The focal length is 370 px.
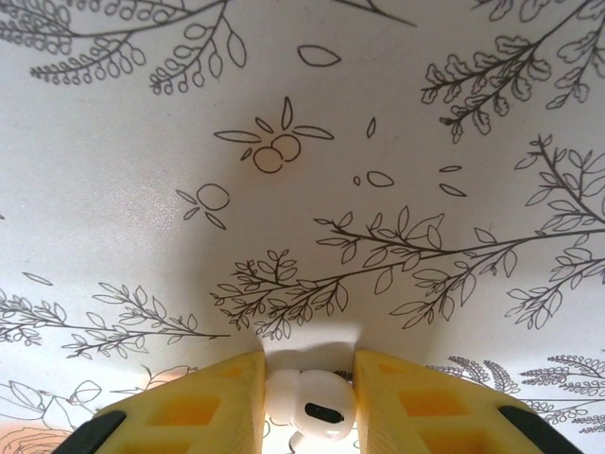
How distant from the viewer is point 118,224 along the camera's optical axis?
2.81 inches

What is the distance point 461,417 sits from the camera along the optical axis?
60mm

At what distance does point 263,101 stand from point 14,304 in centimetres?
7.2

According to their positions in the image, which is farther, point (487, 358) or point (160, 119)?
point (487, 358)

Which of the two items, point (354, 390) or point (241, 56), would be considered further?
point (354, 390)

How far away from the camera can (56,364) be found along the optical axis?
0.299ft

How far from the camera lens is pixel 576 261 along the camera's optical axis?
77 mm

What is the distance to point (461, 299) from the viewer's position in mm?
82

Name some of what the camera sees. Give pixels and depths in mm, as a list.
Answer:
- white earbud (317, 402): 85 mm

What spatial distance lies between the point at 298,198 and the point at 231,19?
1.22 inches

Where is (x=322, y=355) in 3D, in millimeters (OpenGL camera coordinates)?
(4, -32, -91)

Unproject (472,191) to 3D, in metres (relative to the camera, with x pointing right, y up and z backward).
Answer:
(0.031, 0.007, -0.069)

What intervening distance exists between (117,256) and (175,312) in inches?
0.70

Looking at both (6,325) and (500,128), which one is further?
(6,325)

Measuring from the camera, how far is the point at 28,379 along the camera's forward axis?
3.70 inches

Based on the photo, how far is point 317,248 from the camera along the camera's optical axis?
7.5 cm

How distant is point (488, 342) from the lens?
0.294 feet

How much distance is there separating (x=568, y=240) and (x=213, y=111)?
7.4 cm
